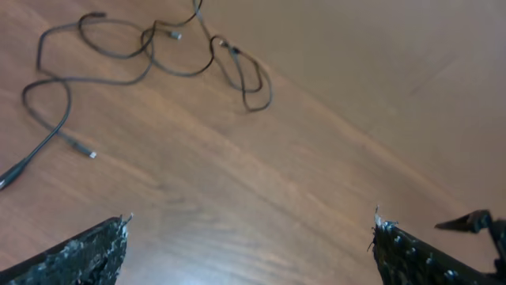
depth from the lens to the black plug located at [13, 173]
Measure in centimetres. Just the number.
30.8
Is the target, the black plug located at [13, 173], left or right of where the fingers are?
left
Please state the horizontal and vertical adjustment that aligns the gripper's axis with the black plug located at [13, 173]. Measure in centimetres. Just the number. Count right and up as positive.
-29.1, -9.7
